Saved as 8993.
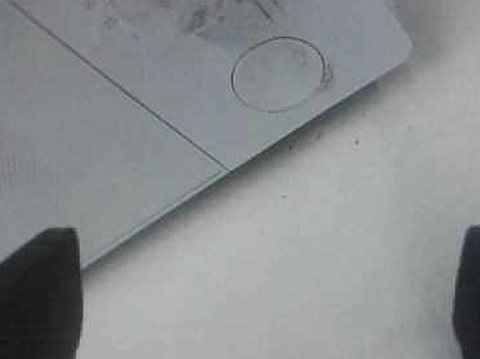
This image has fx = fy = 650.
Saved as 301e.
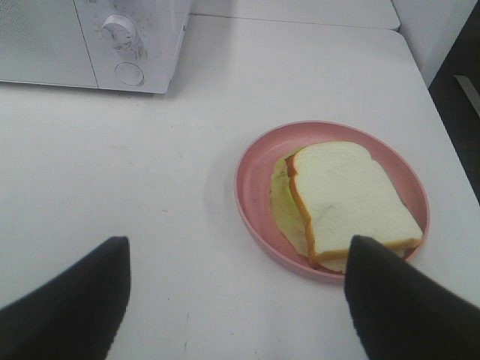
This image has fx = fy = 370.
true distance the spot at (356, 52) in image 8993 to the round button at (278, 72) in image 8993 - 3.1 cm
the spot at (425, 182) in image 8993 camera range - 23.8 cm
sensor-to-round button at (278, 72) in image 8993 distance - 24.3 cm
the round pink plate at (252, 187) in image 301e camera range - 43.1 cm
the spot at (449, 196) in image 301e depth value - 45.2 cm
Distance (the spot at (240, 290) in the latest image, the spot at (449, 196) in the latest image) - 27.8 cm
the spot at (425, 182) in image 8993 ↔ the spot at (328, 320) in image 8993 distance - 6.0 cm
